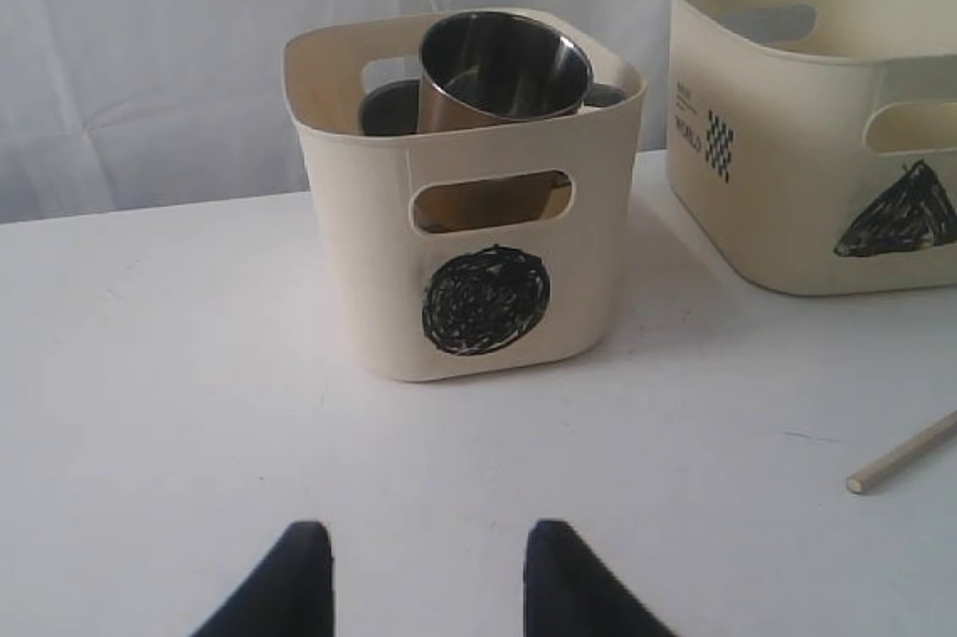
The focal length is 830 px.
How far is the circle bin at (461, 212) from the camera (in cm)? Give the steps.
Physical span ≈ 15.8 cm
Opposite edges: (316, 212), (631, 169)
Apparent span = √((631 - 316)² + (212 - 169)²) = 318 px
Depth = focal length × physical span / apparent span = 830 × 15.8 / 318 = 41.2 cm
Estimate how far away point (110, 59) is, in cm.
68.3
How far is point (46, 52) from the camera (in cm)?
67.5
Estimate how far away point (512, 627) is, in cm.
31.4
